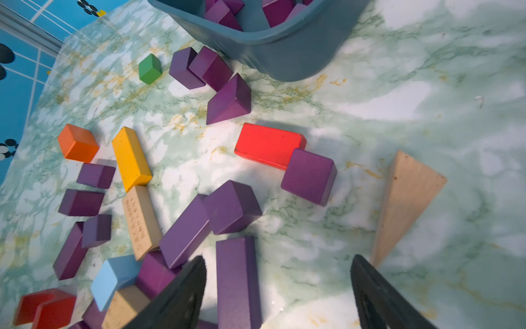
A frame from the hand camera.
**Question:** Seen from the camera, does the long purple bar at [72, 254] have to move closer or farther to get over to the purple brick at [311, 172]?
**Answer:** Closer.

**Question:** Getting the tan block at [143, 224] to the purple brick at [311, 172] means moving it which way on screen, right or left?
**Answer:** Right.

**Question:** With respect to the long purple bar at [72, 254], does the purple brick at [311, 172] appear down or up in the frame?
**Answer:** Up.

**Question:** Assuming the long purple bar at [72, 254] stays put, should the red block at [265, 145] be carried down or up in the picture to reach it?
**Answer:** Down.

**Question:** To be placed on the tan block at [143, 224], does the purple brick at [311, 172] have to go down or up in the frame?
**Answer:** Down.

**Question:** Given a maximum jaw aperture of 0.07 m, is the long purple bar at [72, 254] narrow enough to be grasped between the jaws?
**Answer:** Yes.

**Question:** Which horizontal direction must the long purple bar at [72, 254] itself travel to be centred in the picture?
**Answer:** Right.

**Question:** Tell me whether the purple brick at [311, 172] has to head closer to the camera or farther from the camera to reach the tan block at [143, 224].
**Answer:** Farther.

